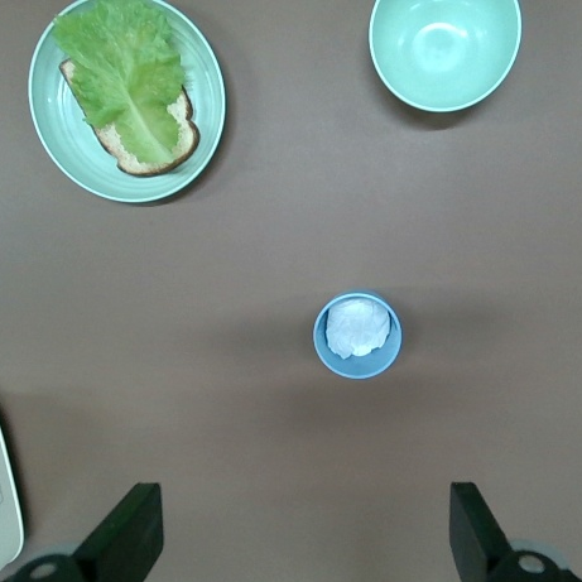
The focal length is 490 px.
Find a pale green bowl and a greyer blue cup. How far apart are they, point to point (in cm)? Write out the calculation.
Pale green bowl: pixel (442, 53), depth ≈ 48.1 cm
Greyer blue cup: pixel (357, 366), depth ≈ 48.9 cm
Offset in the image plane ≈ 32.1 cm
Depth offset = 48.9 - 48.1 = 0.8 cm
Straight-line distance = √(offset in the image plane² + depth offset²) = √(32.1² + 0.8²) = 32.1 cm
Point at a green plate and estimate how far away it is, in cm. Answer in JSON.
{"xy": [70, 139], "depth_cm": 50.8}
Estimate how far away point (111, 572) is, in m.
0.12
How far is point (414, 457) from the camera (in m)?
0.57
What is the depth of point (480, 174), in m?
0.51
